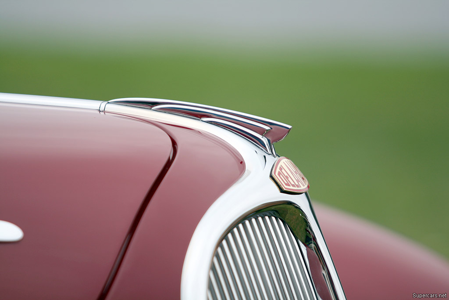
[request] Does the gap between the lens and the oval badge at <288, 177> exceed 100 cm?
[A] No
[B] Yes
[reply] A
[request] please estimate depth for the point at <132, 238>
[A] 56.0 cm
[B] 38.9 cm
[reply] A
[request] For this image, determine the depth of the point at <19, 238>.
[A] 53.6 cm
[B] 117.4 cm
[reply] A
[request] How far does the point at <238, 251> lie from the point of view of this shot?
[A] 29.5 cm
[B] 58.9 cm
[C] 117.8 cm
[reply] B
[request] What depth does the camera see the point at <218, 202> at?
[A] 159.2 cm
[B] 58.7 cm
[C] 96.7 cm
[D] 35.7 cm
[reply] B
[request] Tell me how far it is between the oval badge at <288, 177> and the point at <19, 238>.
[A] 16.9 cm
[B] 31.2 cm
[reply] B
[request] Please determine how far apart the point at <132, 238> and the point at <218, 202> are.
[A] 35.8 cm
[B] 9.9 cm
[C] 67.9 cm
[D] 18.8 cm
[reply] B
